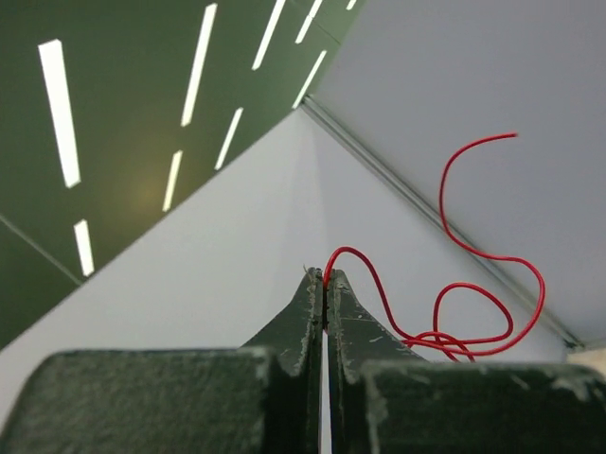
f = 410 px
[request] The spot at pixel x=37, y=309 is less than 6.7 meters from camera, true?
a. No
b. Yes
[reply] b
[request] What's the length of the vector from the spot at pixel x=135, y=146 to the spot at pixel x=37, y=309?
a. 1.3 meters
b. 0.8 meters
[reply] a
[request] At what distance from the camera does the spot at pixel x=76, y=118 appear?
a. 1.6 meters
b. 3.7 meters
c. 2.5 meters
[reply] c
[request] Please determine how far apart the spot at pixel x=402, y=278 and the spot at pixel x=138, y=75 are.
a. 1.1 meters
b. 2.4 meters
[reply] b
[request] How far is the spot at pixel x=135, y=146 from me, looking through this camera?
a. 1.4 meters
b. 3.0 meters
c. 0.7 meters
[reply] b
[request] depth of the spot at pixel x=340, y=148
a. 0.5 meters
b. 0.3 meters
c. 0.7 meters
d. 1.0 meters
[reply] d
